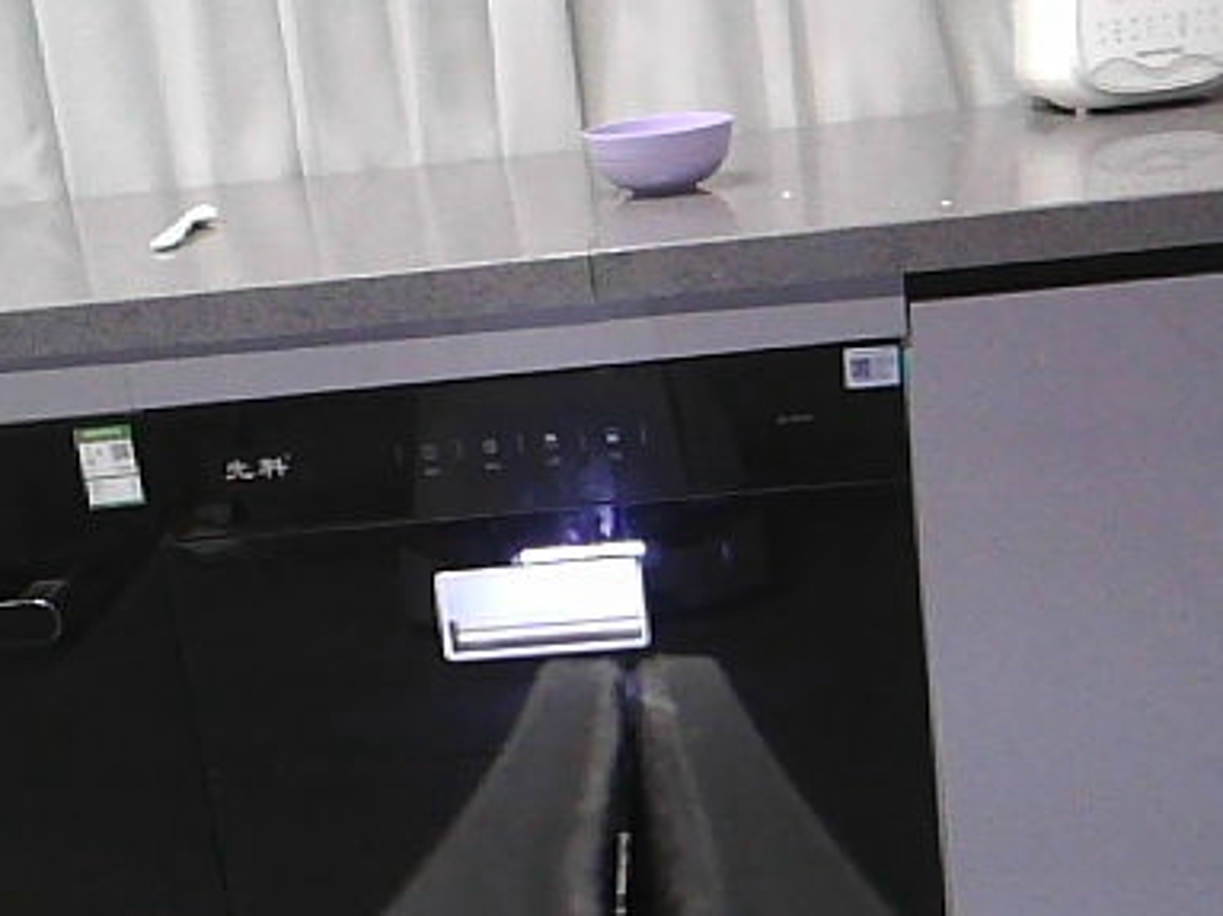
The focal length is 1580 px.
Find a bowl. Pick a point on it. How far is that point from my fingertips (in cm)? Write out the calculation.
Where the fingertips would meet: pixel (629, 775), depth ≈ 12.0 cm
Bowl: pixel (653, 157), depth ≈ 133.1 cm
Ahead = object depth − fingertip depth = 133.1 − 12.0 = 121.1 cm
Right of the fingertips ≈ 2.0 cm
Down from the fingertips ≈ -21.8 cm
Total distance = √(ahead² + right² + down²) = √(121.1² + 2.0² + (-21.8)²) = 123.1 cm
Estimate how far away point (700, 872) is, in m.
0.086
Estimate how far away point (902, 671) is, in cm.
123.8
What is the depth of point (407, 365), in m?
1.190
